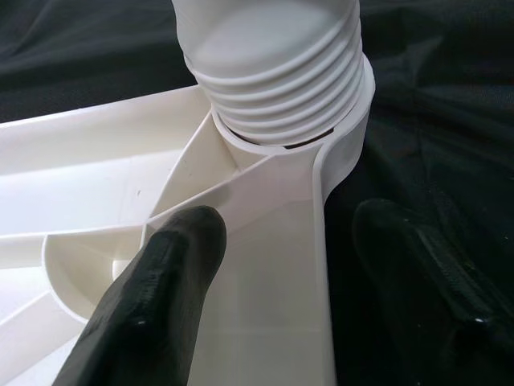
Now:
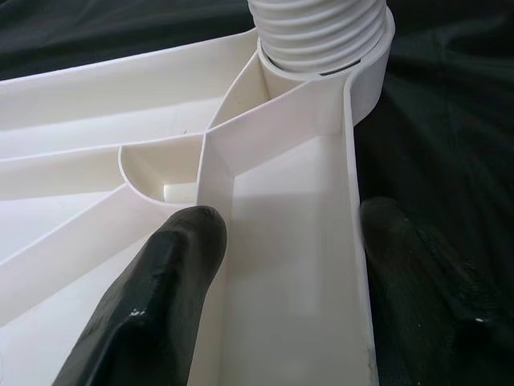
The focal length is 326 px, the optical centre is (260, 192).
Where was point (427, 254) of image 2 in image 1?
on the gripper
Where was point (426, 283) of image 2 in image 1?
on the gripper
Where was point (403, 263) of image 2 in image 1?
on the gripper
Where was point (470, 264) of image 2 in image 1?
on the gripper
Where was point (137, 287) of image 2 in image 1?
on the gripper
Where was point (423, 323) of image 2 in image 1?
on the gripper
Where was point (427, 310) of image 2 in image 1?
on the gripper
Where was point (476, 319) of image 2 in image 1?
on the gripper
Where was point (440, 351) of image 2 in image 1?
on the gripper
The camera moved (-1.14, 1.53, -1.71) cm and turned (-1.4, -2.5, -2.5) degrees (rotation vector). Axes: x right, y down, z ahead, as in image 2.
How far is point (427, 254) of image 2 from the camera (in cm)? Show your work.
Same point in image 1: it moves with the camera, so can't triangulate
Depth ≈ 6.5 cm
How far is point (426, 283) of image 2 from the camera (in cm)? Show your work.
Same point in image 1: it moves with the camera, so can't triangulate
Depth ≈ 6.3 cm
